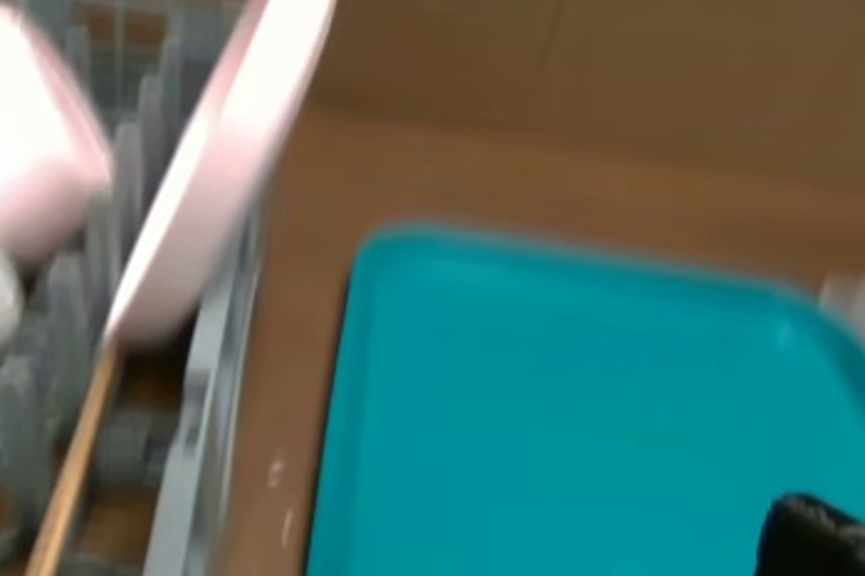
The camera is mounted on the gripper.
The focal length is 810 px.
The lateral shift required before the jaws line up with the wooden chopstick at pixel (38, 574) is 4.2 in to the left.
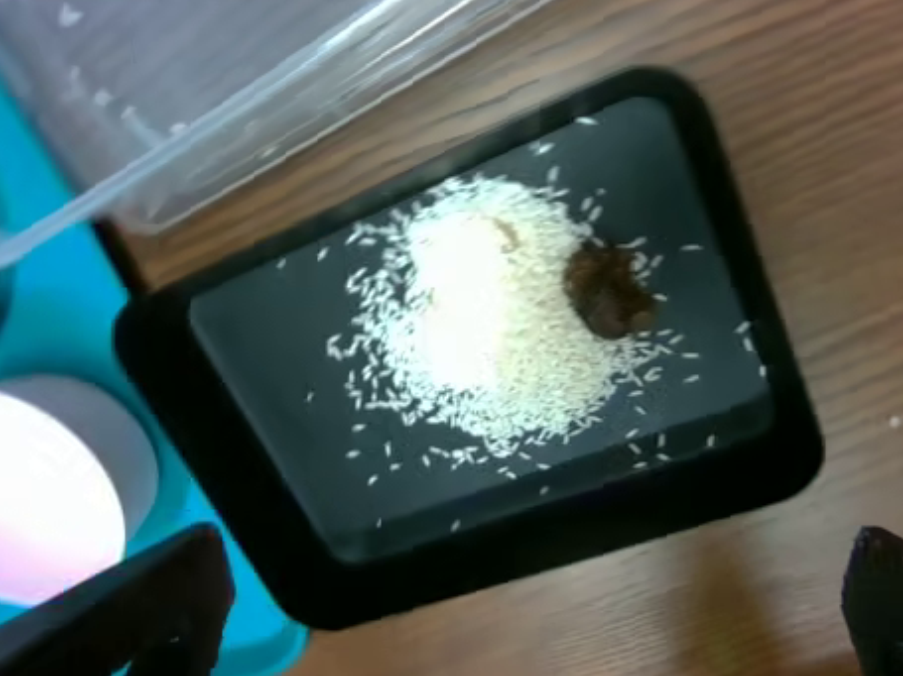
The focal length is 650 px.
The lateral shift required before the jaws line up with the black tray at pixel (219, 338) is 6.2 in to the left.
